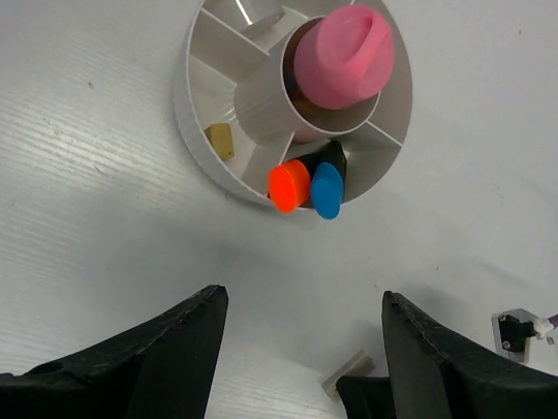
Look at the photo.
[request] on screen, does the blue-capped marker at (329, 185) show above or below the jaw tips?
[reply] above
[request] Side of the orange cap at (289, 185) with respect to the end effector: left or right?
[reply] left
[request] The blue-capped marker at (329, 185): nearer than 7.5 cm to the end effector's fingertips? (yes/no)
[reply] no
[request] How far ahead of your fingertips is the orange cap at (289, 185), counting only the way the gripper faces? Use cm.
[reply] 8.7 cm
